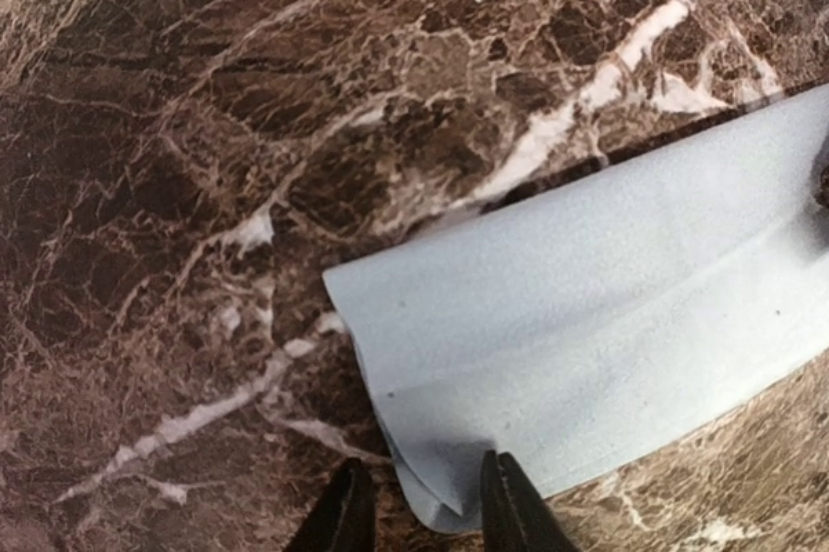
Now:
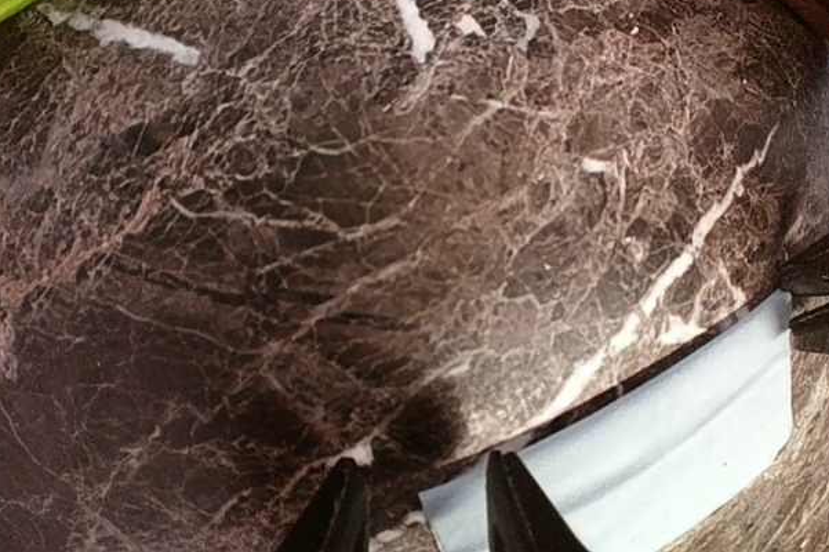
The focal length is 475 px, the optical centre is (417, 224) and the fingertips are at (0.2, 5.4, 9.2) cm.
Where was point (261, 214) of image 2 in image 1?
out of view
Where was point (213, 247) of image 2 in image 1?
[126, 21]
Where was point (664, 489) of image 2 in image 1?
[691, 327]
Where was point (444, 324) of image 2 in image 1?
[350, 63]
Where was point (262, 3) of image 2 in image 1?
out of view
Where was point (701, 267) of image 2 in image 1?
[702, 21]
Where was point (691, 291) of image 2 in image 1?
[693, 49]
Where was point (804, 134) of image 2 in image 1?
out of view
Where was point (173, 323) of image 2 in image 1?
[88, 99]
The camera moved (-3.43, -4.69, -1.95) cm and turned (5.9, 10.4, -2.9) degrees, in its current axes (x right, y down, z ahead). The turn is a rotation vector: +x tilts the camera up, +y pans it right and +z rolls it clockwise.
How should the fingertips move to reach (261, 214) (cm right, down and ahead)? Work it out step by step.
Same point in image 1: out of view, so can't triangulate
Estimated depth ≈ 10.1 cm
Right of the camera = (x − centre x) × depth / focal length = (261 − 417) × 10.1 / 475 = -3.3 cm
Down from the camera = (y − centre y) × depth / focal length = (214 − 224) × 10.1 / 475 = -0.2 cm
From the fingertips = (right, down, depth) − fingertips = (-3.3, -0.2, 10.1) − (0.2, 5.4, 9.2) = (-3.5, -5.6, 0.9) cm
Is that point where the fingertips would close? no
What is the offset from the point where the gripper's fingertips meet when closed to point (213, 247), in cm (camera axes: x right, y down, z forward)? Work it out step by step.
Same point in image 1: (126, 21)
Lens distortion: too large to triangulate
Estimated depth ≈ 9.9 cm
Right of the camera ≈ -4.5 cm
Down from the camera ≈ 0.5 cm
From the fingertips = (right, down, depth) − fingertips = (-4.5, 0.5, 9.9) − (0.2, 5.4, 9.2) = (-4.7, -4.9, 0.7) cm
Is that point where the fingertips would close? no
